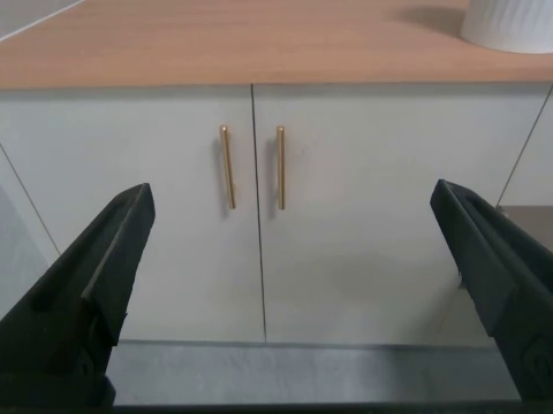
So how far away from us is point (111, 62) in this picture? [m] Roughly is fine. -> Somewhere near 0.52 m.
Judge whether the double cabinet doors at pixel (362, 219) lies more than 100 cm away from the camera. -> no
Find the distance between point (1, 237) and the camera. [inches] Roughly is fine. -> Looks like 25 in.
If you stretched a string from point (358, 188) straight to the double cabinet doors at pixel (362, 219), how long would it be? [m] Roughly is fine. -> It's about 0.07 m.
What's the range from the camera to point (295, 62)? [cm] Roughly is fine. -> About 51 cm from the camera.
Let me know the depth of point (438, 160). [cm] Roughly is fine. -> 58 cm.
